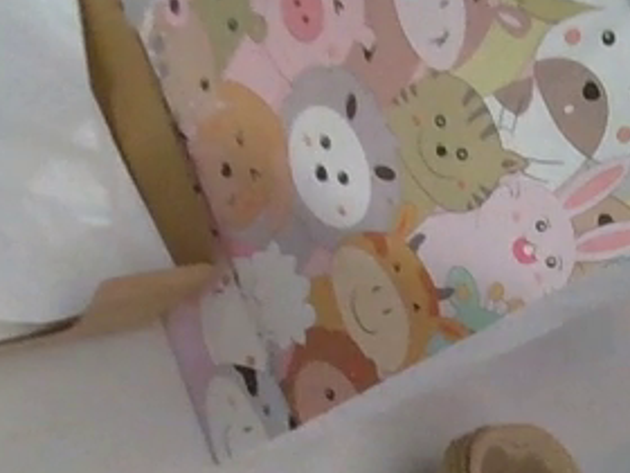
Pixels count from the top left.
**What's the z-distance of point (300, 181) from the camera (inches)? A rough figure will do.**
15 in

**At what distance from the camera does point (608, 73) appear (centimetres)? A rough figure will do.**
28 cm

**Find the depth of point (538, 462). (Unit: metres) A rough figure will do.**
0.50 m

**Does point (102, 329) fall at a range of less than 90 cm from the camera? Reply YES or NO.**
YES

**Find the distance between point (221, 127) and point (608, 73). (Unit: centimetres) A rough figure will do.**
18 cm

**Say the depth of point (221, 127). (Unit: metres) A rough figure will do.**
0.40 m

